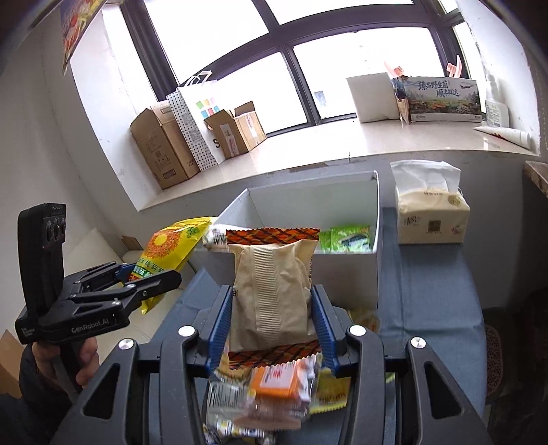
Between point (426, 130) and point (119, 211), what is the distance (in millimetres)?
1379

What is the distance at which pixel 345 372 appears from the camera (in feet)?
0.20

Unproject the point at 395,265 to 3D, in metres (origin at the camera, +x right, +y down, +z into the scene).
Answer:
(0.207, 0.047, 0.301)

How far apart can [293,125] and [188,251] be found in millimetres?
948

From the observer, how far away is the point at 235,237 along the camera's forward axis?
149mm

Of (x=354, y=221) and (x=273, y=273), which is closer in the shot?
(x=273, y=273)

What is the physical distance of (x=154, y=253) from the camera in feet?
0.61

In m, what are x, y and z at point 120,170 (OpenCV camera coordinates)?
(-0.693, -0.307, 0.757)

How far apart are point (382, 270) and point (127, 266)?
359 millimetres

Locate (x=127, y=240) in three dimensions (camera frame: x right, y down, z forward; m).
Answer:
(-0.921, 0.025, 1.142)

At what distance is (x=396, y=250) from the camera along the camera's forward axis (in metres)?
0.33

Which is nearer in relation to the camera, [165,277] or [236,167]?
[165,277]

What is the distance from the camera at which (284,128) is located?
94.5 cm

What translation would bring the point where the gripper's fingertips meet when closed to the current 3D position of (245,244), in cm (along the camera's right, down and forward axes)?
(-1.8, -3.2, 1.5)

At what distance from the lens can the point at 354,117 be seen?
0.76 meters

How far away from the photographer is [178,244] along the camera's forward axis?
7.51 inches

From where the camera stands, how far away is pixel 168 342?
0.07 m

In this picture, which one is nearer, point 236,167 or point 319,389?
point 319,389

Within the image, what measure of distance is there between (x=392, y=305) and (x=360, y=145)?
36.9 centimetres

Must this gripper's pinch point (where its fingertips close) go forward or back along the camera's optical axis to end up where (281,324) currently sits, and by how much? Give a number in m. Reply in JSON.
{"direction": "back", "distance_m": 0.020}

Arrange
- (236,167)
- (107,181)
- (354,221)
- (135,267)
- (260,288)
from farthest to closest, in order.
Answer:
(107,181) → (236,167) → (354,221) → (135,267) → (260,288)

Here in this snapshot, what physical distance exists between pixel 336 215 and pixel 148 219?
32.62 inches

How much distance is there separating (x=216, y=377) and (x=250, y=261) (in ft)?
0.79

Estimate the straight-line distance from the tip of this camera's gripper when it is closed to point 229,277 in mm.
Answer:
230

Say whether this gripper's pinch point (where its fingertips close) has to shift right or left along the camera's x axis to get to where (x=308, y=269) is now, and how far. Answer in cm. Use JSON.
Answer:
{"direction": "right", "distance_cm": 2.3}

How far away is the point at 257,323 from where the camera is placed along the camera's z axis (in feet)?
0.37

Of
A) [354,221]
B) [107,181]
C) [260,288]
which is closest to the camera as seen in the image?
[260,288]
